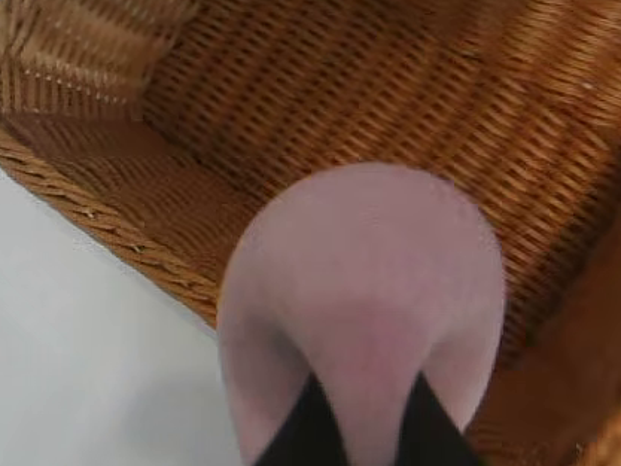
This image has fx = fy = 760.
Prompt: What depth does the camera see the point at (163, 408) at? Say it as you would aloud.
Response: thirty-seven centimetres

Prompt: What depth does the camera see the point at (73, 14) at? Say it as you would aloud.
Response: thirty centimetres

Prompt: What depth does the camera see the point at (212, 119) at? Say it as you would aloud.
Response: thirty-six centimetres

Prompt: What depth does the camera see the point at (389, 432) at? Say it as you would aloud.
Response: nine centimetres

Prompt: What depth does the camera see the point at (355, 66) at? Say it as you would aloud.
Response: thirty-five centimetres

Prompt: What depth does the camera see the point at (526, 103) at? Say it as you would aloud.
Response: thirty-four centimetres

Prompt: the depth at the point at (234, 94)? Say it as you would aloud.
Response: thirty-six centimetres

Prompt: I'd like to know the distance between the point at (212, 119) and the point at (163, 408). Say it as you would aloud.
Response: fourteen centimetres

